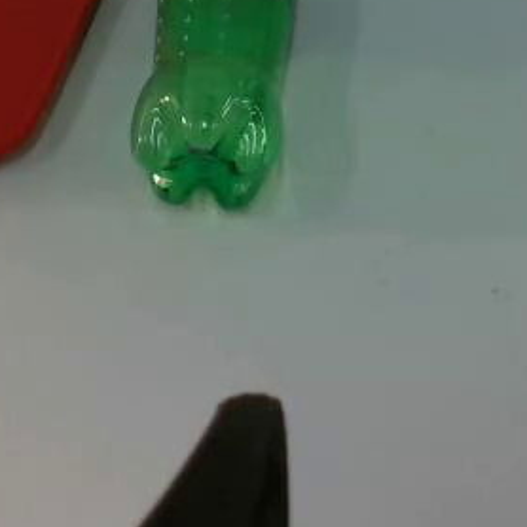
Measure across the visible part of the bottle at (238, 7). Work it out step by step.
True size ≈ 5.9 cm
Edge pixels: (159, 0), (291, 13)
Size in pixels = sqrt((291 - 159)^2 + (13 - 0)^2) = 133 px
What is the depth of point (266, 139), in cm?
47.6
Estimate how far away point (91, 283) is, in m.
0.466
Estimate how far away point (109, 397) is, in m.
0.433
